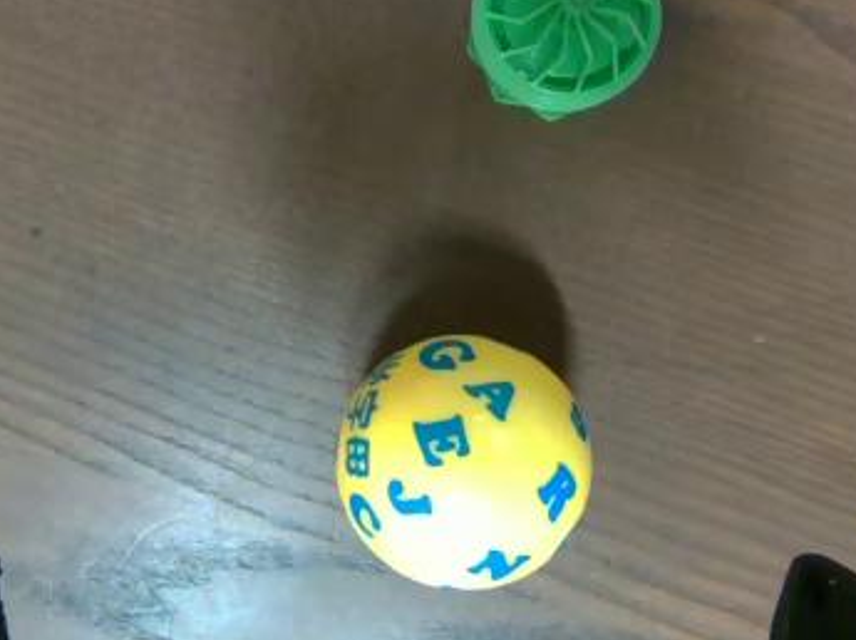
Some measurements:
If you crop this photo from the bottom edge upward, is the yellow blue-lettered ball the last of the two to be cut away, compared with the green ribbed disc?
No.
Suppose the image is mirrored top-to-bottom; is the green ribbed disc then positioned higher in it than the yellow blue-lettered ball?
No.
